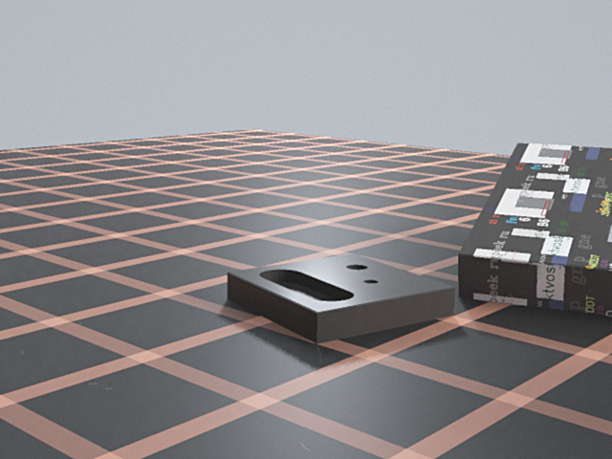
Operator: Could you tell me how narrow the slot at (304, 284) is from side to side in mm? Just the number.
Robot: 19
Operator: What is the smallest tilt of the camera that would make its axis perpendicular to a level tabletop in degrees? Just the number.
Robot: 78
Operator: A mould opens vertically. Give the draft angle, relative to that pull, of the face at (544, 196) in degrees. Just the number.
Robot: 76
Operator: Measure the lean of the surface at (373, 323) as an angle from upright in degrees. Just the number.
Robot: 0
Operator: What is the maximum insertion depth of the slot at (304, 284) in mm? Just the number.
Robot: 6
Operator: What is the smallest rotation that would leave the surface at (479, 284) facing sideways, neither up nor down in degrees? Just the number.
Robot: 14
